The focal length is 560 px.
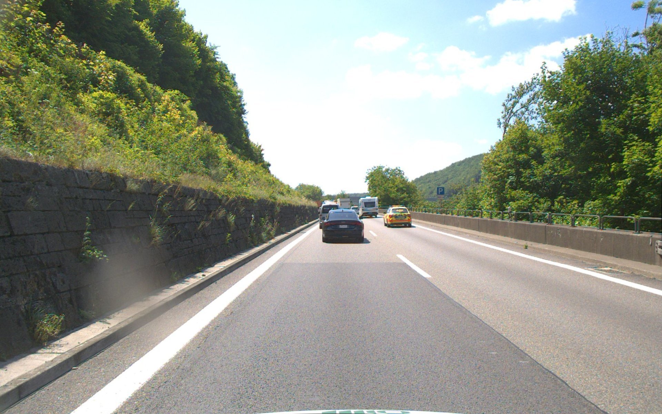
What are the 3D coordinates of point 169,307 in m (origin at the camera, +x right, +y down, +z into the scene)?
(-2.49, 1.47, 8.30)

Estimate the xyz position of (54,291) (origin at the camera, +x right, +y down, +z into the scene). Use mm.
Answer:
(-3143, 928, 6213)

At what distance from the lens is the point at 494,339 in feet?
21.8

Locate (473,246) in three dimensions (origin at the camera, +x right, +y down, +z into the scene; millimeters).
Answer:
(5378, 1609, 21801)

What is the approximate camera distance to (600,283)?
11.5 m

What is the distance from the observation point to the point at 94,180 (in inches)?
326

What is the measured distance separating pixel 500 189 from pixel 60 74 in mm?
29664

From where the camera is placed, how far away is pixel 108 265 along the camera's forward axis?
776 centimetres

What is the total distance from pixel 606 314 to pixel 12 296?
7.72 metres

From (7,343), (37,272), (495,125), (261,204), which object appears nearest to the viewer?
(7,343)

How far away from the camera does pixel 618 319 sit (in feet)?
25.9

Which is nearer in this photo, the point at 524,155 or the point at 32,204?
the point at 32,204

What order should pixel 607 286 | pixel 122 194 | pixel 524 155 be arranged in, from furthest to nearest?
1. pixel 524 155
2. pixel 607 286
3. pixel 122 194

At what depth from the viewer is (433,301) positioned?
30.2 ft

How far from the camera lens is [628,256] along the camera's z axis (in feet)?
48.3

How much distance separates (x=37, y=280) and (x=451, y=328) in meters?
4.88

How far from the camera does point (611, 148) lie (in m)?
22.1

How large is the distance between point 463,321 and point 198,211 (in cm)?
836

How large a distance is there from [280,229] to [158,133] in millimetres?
11970

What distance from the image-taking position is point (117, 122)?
13.9 m

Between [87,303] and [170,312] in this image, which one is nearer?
[87,303]

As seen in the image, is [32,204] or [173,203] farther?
[173,203]

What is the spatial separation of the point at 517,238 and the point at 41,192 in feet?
67.8
